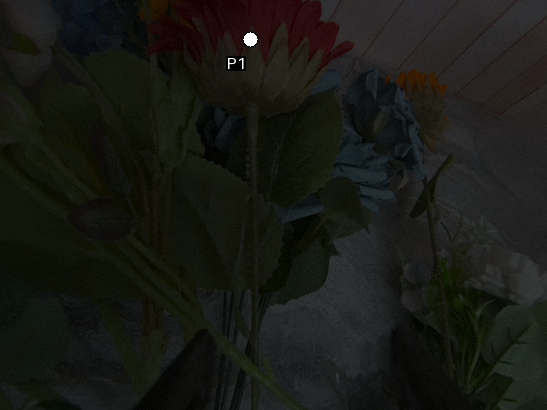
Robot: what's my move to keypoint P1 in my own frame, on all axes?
Go 2.0 centimetres left, 8.3 centimetres up and 7.3 centimetres forward.
